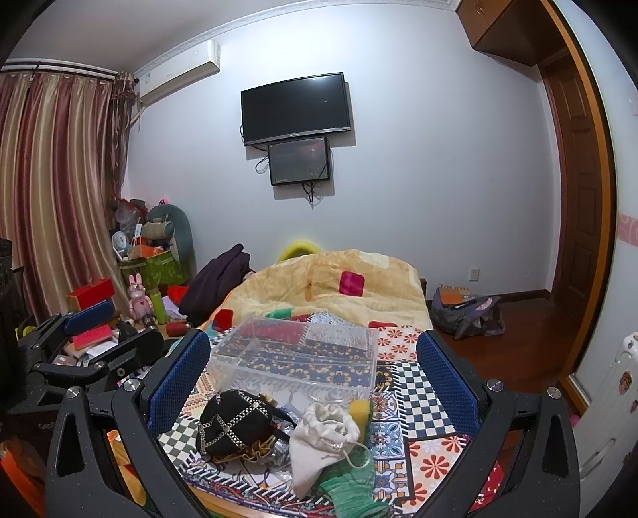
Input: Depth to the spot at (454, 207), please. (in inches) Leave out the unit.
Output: 56.9
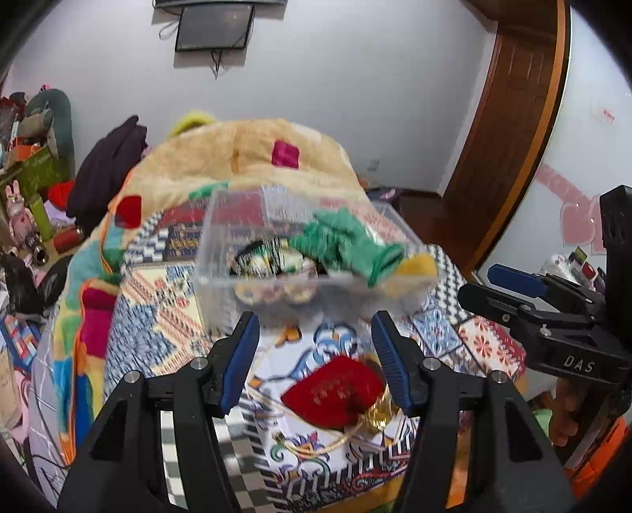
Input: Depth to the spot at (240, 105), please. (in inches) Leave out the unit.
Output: 46.7
